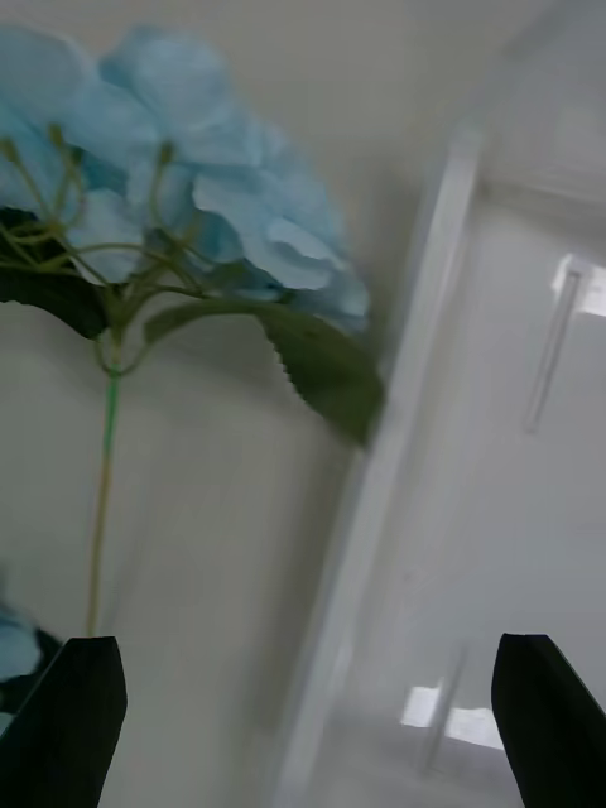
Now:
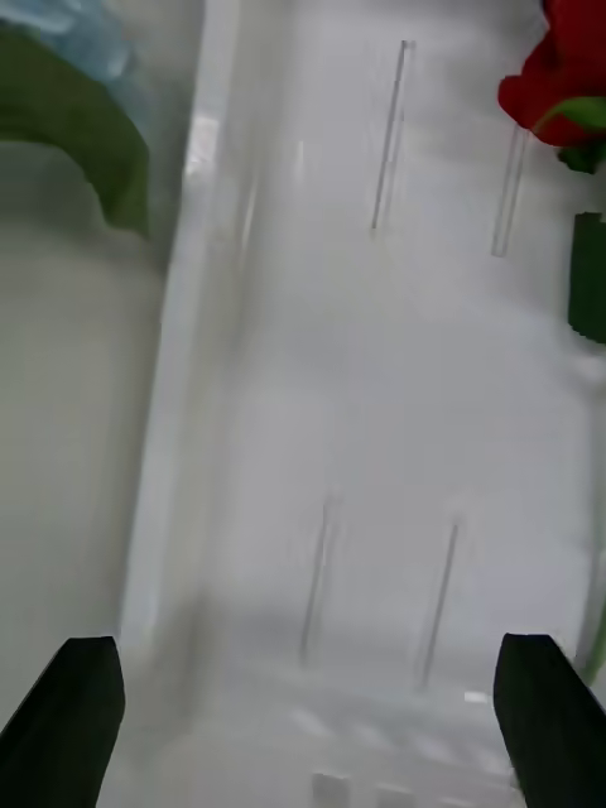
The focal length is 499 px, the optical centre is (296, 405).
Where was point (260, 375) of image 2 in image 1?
[416, 537]
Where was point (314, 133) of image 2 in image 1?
[485, 337]
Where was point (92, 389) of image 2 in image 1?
[261, 529]
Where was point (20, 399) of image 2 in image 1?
[194, 530]
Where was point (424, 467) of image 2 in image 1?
[549, 628]
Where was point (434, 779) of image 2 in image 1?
out of view
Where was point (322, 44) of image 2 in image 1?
[499, 262]
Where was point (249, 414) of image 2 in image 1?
[402, 568]
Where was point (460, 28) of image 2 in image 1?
out of view
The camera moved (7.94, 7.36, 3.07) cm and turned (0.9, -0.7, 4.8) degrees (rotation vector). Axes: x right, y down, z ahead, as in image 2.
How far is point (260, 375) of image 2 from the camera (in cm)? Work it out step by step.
Match in image 1: (416, 537)
Lens distortion: small
With the camera's turn undone = (416, 537) rotated by (-0.9, 0.7, -4.8) degrees = (434, 535)
Parallax in x = 434 - 260 = 174 px
Pixels from centre = 434 - 296 = 138 px
Depth = (focal length * move right - pixels from centre * move ahead) / parallax = (499 * 7.94 - 138 * 3.07) / 174 = (3962.06 - 423.66) / 174 = 3538.4 / 174 = 20.3 cm
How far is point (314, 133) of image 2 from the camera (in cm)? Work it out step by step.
Match in image 1: (485, 337)
Lens distortion: small
With the camera's turn undone = (485, 337) rotated by (-0.9, 0.7, -4.8) degrees = (486, 329)
Parallax in y = 329 - 133 = 196 px
Pixels from centre = 329 - 405 = -76 px
Depth = (focal length * move down - pixels from centre * move ahead) / parallax = (499 * 7.36 - (-76) * 3.07) / 196 = (3672.64 - (-233.32)) / 196 = 3905.96 / 196 = 19.9 cm
